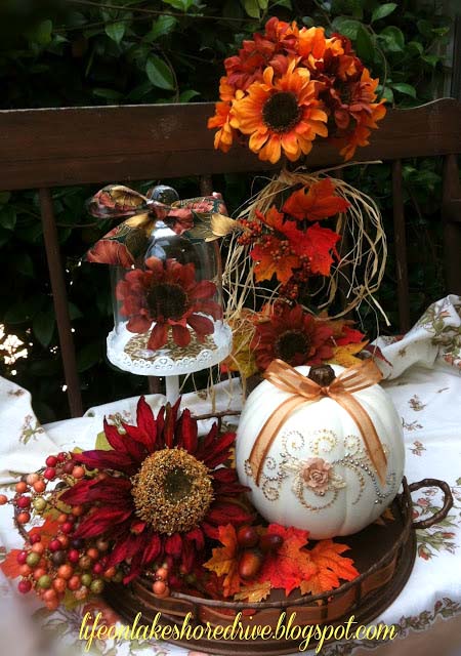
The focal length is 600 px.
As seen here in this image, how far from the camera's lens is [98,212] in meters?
0.58

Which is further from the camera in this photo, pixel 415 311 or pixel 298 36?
pixel 415 311

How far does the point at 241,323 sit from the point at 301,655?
15.6 inches

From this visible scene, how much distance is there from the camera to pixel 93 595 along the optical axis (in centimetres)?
52

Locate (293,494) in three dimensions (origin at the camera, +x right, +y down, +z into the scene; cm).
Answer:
(5, 15, 52)

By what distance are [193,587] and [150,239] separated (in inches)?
12.8

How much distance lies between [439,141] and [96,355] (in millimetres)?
709

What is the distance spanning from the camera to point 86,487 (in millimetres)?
521

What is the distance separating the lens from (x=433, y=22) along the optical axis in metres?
1.24

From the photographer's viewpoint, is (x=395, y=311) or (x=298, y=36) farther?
(x=395, y=311)

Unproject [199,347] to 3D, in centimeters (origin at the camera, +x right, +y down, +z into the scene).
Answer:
(-3, 2, 58)

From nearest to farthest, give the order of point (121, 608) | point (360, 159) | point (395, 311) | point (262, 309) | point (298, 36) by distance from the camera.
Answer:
point (121, 608) → point (298, 36) → point (262, 309) → point (360, 159) → point (395, 311)

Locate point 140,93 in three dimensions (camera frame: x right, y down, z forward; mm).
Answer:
(-146, -380, 975)

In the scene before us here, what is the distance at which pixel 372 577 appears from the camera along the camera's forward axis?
51cm

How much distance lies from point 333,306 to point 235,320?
0.40 metres

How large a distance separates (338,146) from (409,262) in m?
0.67

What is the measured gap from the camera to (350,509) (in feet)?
1.73

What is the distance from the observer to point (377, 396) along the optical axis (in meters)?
0.56

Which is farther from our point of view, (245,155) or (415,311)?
(415,311)

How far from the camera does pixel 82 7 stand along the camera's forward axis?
0.91 meters

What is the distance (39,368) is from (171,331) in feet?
1.73

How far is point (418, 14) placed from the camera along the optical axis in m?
1.23

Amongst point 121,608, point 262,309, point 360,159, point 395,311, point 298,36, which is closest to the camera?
point 121,608
